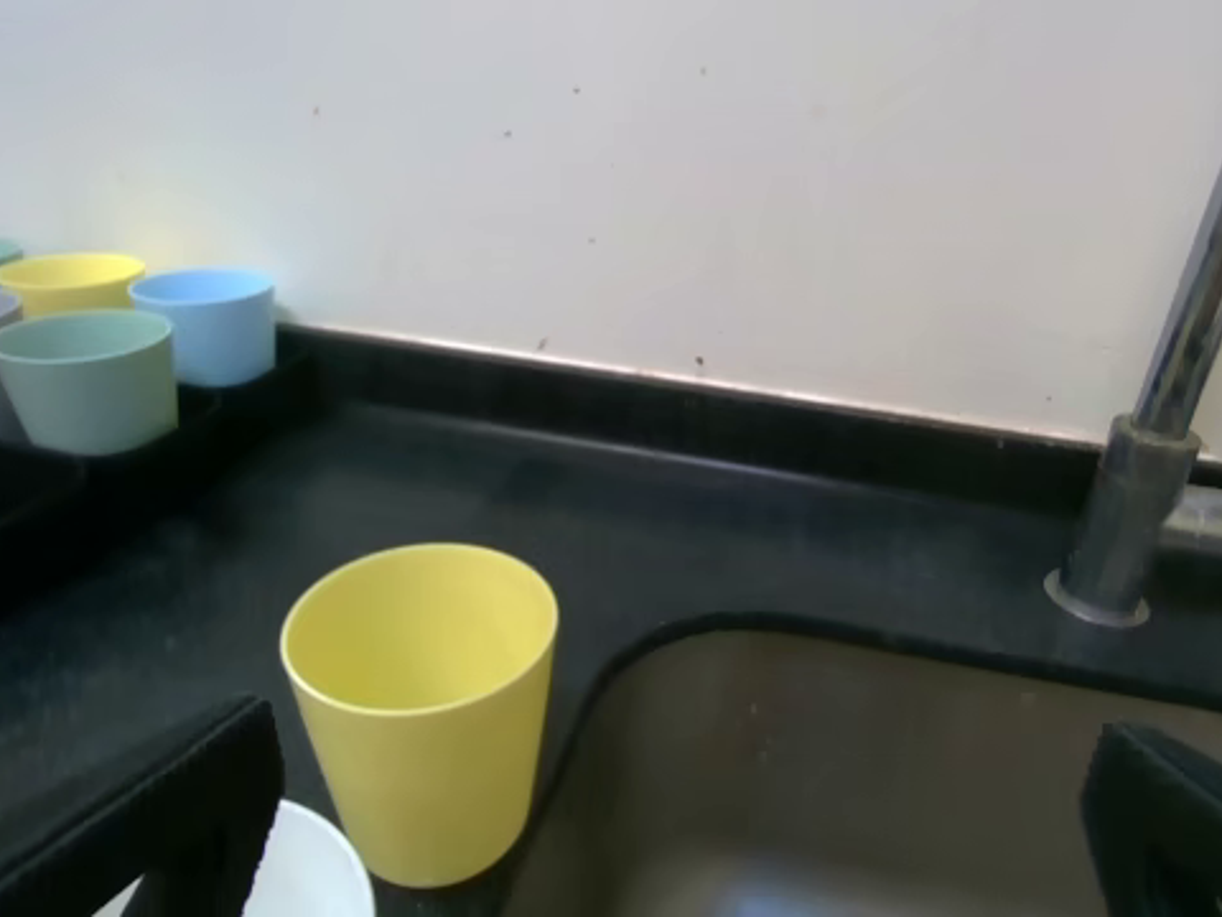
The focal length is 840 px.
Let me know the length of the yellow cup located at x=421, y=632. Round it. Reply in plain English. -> The maximum extent of the yellow cup located at x=421, y=632 is roughly 10 cm.
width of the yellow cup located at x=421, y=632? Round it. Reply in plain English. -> The real-world width of the yellow cup located at x=421, y=632 is close to 6 cm.
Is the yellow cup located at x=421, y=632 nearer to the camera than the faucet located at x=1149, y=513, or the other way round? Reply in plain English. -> Of the faucet located at x=1149, y=513 and the yellow cup located at x=421, y=632, the lower depth value goes to the yellow cup.
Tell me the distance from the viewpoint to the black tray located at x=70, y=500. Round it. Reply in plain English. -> The estimated depth of the black tray located at x=70, y=500 from the camera is 35 cm.
